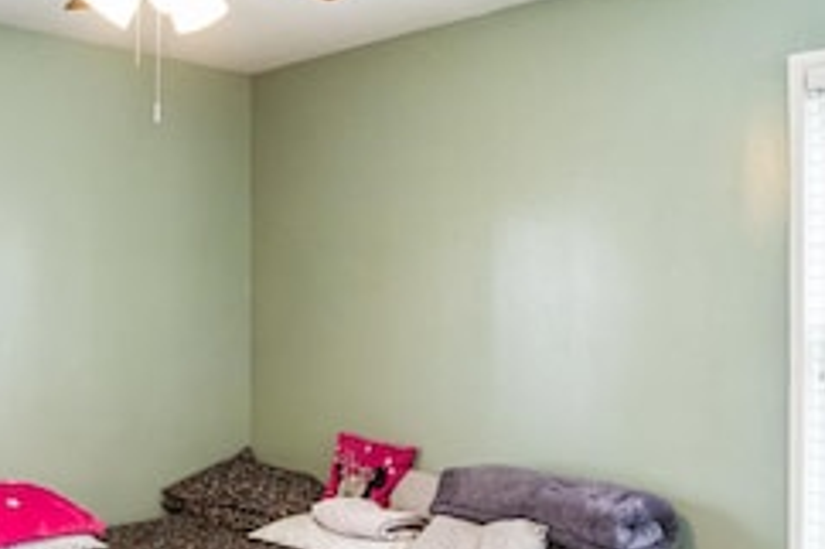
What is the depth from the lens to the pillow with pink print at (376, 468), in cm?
381.6
